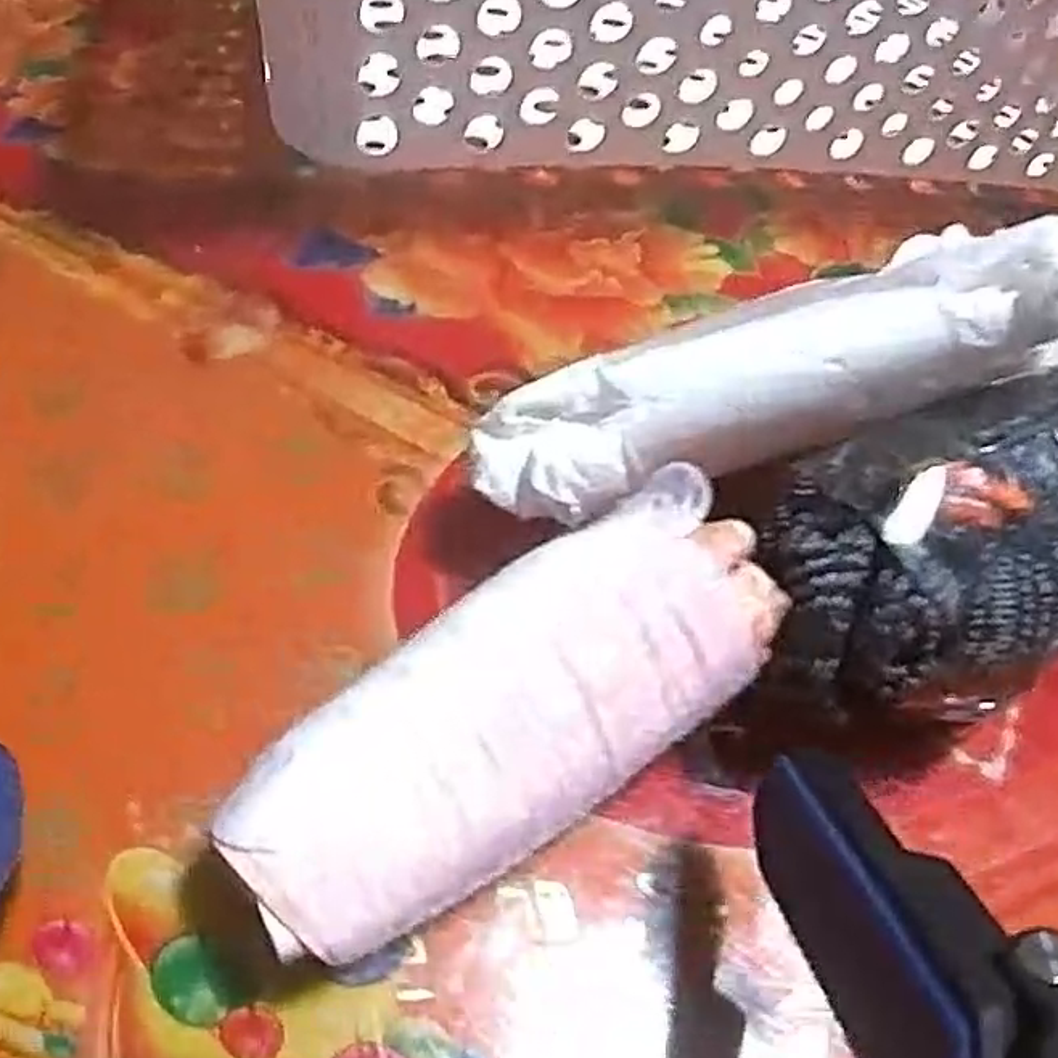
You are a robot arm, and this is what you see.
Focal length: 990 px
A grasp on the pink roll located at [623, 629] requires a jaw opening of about 1.1 inches.
